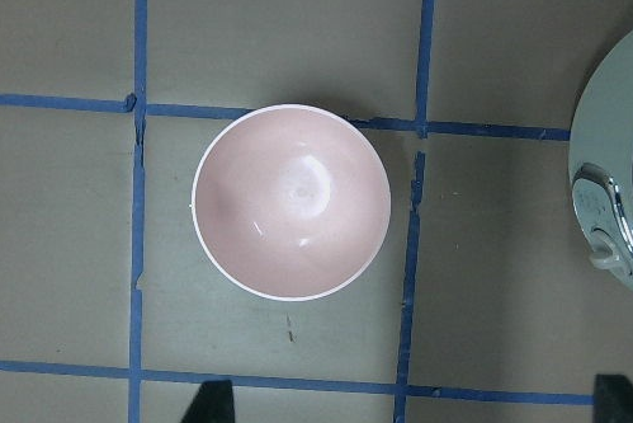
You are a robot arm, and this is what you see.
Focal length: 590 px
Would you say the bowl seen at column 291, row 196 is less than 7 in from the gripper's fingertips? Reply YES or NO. NO.
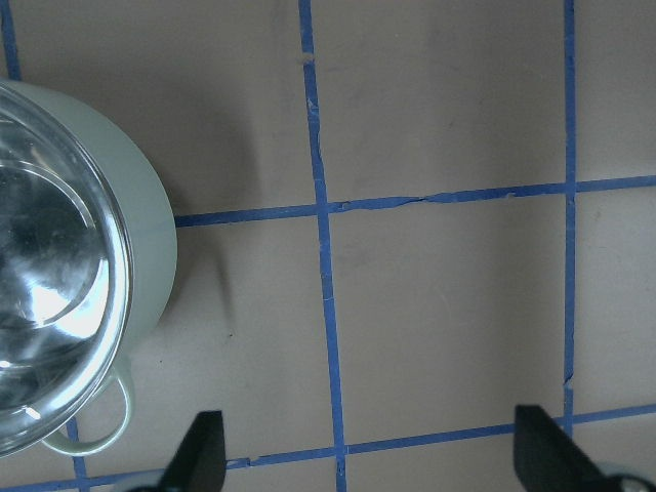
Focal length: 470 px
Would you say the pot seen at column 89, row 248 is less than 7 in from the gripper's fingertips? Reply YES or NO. NO.
